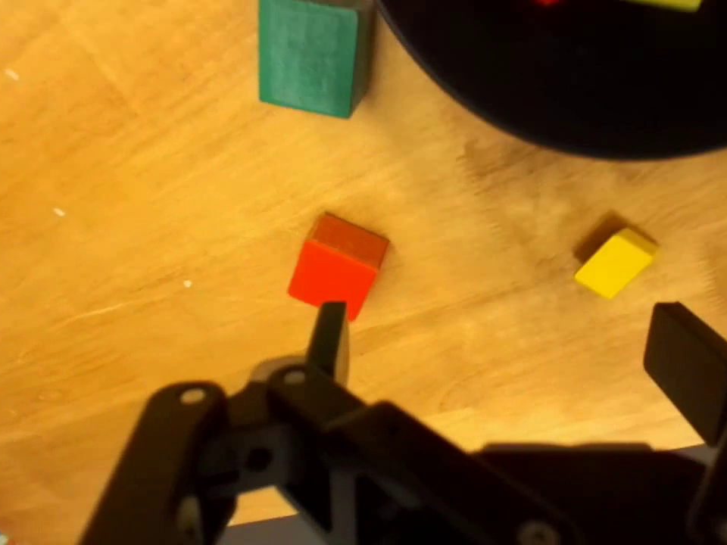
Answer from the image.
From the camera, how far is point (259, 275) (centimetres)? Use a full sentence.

The image puts point (259, 275) at a depth of 31.4 cm.

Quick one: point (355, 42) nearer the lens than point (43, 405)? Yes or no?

yes

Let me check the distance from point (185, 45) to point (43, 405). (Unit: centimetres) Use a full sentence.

A string stretched from point (185, 45) to point (43, 405) would measure 31.6 cm.

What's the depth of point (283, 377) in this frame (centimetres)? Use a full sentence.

Relative to the camera, point (283, 377) sits at a depth of 11.4 cm.

